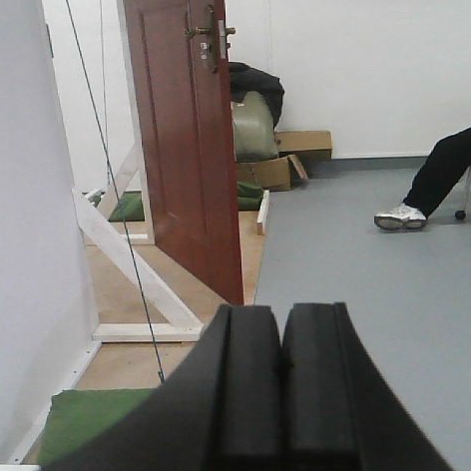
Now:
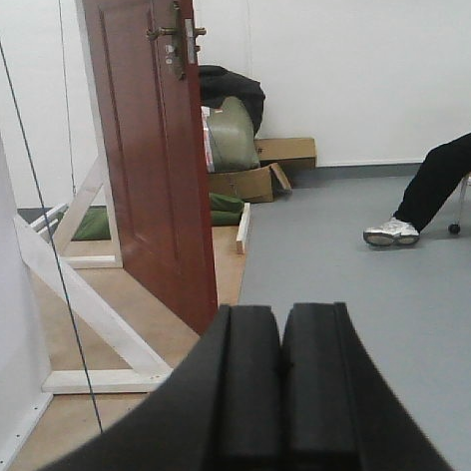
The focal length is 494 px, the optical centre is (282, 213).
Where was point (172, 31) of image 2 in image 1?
[206, 30]
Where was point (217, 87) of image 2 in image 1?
[239, 82]
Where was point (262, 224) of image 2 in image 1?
[280, 209]
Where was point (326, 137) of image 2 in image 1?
[341, 130]
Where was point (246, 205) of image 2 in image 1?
[266, 192]
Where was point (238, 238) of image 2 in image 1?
[259, 221]
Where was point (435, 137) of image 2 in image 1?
[442, 129]
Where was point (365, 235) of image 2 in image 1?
[376, 218]
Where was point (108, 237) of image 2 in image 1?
[141, 219]
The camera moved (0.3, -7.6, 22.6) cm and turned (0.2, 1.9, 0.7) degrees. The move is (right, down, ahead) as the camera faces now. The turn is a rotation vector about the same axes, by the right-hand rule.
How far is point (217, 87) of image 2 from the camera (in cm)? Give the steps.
In image 1: (239, 82)
Lens distortion: small
With the camera's turn undone = (239, 82) rotated by (-0.2, -1.9, -0.7) degrees = (221, 84)
Disparity in x = 221 - 217 = 4 px, too small to triangulate
Depth ≈ 342.7 cm
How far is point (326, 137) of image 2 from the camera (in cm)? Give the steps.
In image 1: (341, 130)
Lens distortion: small
With the camera's turn undone = (341, 130) rotated by (-0.2, -1.9, -0.7) degrees = (323, 131)
Disparity in y = 131 - 137 = -6 px, too small to triangulate
Depth ≈ 382.7 cm
